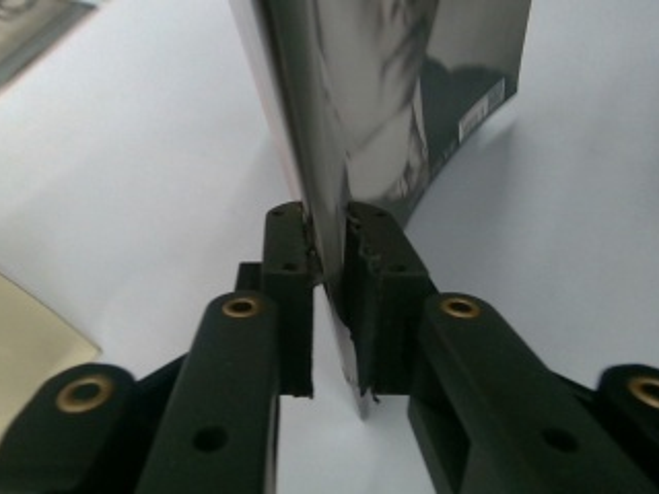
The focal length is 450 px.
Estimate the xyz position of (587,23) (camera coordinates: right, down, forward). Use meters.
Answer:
(0.175, -0.152, 0.315)

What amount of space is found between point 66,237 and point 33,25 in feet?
6.304

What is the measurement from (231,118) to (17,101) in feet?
0.616

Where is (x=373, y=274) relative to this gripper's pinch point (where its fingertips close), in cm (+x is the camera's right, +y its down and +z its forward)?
(0.7, 0.3, -2.4)

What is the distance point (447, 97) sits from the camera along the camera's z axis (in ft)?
0.689

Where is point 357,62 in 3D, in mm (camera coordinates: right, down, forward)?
(7, -46, 113)

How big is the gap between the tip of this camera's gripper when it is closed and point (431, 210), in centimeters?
15.0

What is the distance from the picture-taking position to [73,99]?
1.090 ft

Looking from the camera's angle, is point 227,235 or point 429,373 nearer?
point 429,373

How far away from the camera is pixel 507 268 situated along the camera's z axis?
0.229m

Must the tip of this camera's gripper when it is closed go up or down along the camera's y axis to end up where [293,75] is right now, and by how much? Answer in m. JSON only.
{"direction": "up", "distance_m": 0.029}

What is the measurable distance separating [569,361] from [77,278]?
0.257 m

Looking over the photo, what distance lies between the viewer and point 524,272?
8.93 inches

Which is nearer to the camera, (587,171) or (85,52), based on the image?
(587,171)

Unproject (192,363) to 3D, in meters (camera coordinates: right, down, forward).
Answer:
(-0.020, 0.017, 0.063)

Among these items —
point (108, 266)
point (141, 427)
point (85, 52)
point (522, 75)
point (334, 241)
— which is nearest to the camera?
point (141, 427)

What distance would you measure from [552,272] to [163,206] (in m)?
0.219

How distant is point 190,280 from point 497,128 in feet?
0.661

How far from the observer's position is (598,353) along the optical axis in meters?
0.205

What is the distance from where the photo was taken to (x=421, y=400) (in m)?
0.084

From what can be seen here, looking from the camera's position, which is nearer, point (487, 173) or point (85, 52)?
point (487, 173)

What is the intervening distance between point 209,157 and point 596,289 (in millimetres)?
229

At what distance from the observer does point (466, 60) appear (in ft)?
0.683

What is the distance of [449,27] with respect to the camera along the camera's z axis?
181 millimetres

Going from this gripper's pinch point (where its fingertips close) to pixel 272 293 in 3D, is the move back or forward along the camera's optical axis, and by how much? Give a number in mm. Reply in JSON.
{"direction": "back", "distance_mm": 27}

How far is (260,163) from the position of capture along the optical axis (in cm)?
28.0

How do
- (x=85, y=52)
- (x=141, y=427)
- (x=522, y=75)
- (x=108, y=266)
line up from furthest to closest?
(x=85, y=52)
(x=522, y=75)
(x=108, y=266)
(x=141, y=427)
